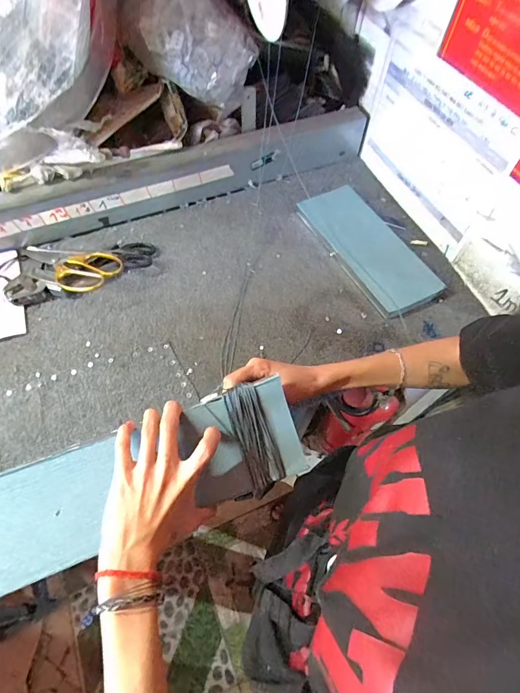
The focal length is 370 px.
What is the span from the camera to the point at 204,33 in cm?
53.9

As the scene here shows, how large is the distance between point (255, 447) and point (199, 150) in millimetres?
499

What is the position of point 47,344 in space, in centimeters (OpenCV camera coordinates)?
(-29.9, -0.3, 52.7)

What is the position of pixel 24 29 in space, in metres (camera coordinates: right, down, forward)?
(-0.270, -0.363, 0.428)

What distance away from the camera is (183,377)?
1.663ft

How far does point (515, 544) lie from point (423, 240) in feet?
1.76

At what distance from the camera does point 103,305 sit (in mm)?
562

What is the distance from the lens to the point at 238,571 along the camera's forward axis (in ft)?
3.86

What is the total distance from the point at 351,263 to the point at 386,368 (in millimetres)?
221

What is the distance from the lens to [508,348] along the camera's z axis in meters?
0.39

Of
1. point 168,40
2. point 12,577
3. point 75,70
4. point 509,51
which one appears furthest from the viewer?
point 168,40

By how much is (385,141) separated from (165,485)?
0.66 metres

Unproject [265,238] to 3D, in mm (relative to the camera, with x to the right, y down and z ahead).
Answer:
(9, -182, 631)

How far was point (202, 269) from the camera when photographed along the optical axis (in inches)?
23.56

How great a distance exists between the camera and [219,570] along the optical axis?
117.3cm

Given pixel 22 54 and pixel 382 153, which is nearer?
pixel 22 54

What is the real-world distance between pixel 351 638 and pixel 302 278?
0.47m

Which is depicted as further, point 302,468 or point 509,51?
point 509,51

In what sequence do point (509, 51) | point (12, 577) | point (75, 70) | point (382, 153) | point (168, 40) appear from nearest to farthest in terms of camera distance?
point (12, 577) < point (509, 51) < point (75, 70) < point (168, 40) < point (382, 153)

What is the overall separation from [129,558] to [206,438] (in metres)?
0.11

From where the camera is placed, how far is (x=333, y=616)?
227mm

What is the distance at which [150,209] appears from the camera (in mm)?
644

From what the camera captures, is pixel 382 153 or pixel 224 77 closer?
pixel 224 77
